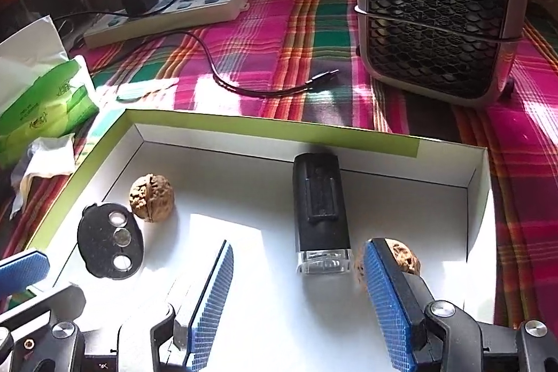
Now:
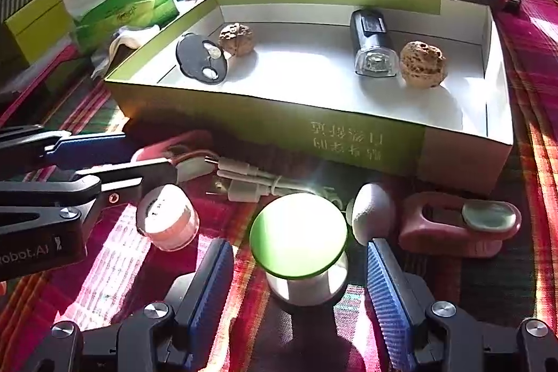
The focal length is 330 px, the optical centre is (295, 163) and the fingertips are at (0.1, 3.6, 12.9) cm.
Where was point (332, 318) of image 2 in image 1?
out of view
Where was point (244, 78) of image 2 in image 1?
[164, 265]
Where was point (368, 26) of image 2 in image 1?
[316, 205]
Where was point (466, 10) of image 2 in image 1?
[452, 153]
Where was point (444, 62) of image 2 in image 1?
[416, 261]
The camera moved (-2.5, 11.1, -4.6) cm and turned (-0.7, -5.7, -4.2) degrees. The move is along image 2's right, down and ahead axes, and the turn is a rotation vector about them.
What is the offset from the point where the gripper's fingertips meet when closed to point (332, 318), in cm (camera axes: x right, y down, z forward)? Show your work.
In image 1: out of view, so can't triangulate
Depth: about 11.5 cm
Right of the camera: about 1.4 cm
Down from the camera: about 5.9 cm
From the fingertips = (right, down, depth) - fingertips = (1.4, 5.9, 11.5) - (0.1, 3.6, 12.9) = (1.3, 2.3, -1.4) cm
Between the fingers? maybe
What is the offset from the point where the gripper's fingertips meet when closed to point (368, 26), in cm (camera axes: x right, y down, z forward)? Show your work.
In image 1: (316, 205)
Lens distortion: noticeable, but triangulation still works here
Without the rotation = (316, 205) rotated by (0.7, 5.7, 4.2) degrees = (346, 204)
Disparity in y = 204 - 26 = 178 px
Pixels from centre = 204 - 163 = 41 px
Depth = (focal length * move down - pixels from centre * move ahead) / disparity = (330 * 11.1 - 41 * (-4.6)) / 178 = (3663 - (-188.6)) / 178 = 3851.6 / 178 = 21.6 cm
Right of the camera: about 5.2 cm
Down from the camera: about -9.8 cm
From the fingertips = (right, down, depth) - fingertips = (5.2, -9.8, 21.6) - (0.1, 3.6, 12.9) = (5.1, -13.4, 8.7) cm
Between the fingers? no
